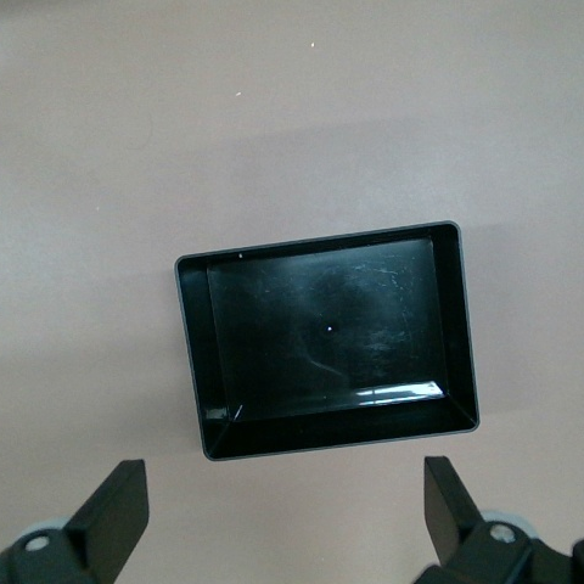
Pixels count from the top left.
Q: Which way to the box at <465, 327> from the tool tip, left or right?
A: right
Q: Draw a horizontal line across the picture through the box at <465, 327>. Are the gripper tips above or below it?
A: below
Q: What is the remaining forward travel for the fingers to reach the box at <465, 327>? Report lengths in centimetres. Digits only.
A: 38.6
